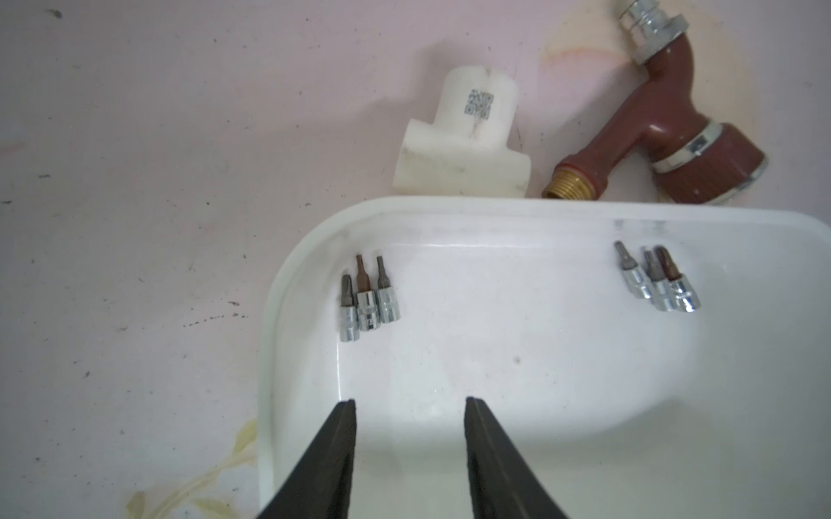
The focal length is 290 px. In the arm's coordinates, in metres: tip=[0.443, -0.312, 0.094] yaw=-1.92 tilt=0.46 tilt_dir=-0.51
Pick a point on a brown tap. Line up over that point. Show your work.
Brown tap: pixel (708, 161)
Going straight down, the gripper lands at: (400, 345)
Gap right in the image ≈ 0.151 m
Gap up in the image ≈ 0.092 m
Image right, in the arm's axes = (cos(yaw), sin(yaw)) = (cos(-1.92), sin(-1.92)) = (-0.342, -0.940)
Image up, in the arm's axes = (-sin(yaw), cos(yaw)) = (0.940, -0.342)
Move = gap right × image right + gap up × image up = 0.151 × (-0.342, -0.940) + 0.092 × (0.940, -0.342) = (0.035, -0.173) m
Goal = tip + move = (0.443, -0.312) + (0.035, -0.173) = (0.478, -0.485) m
Length of the move = √(0.035² + (-0.173)²) = 0.177 m
Lined up to begin with (within 0.02 m)? 0.177 ≥ 0.02, so no
